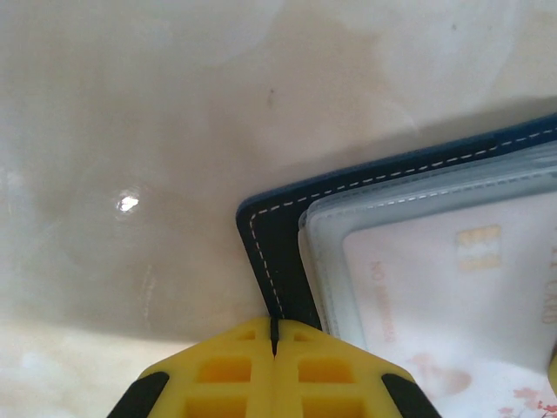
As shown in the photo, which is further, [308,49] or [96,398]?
[96,398]

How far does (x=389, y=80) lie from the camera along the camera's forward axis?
0.228ft

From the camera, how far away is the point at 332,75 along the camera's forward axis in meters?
0.07

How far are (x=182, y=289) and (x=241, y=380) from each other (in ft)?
0.09

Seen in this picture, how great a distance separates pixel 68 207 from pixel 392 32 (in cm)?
7.7

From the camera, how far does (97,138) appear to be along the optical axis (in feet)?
0.23

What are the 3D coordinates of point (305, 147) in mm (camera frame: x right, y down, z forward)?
(7, -14, 74)

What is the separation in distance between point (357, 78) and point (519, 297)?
2.53 inches

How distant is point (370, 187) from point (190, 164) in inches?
1.55

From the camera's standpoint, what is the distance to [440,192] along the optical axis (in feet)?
0.23

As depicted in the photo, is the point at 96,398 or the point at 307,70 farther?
the point at 96,398

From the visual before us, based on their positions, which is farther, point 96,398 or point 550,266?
point 96,398

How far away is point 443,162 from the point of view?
0.243 ft

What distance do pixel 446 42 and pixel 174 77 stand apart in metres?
0.05

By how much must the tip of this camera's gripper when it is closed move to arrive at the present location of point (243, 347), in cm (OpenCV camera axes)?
(-0.7, -0.5, -1.9)

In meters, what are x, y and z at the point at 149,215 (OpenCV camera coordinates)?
(-0.028, 0.001, 0.078)

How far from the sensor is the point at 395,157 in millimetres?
76

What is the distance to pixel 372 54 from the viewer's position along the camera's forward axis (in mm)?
67

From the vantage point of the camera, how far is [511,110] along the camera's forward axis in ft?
0.24

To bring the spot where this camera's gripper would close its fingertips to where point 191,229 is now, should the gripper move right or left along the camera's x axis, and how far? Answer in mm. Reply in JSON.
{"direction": "left", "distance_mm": 20}

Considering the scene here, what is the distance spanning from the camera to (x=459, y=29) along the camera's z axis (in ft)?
0.22

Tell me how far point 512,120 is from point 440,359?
0.06 metres

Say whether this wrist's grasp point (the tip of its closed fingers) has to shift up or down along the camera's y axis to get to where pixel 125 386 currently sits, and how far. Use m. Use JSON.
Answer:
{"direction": "down", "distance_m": 0.017}

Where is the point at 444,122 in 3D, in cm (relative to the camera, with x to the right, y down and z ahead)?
(3.7, -1.9, 7.4)

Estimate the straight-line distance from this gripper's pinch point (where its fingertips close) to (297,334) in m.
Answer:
0.01
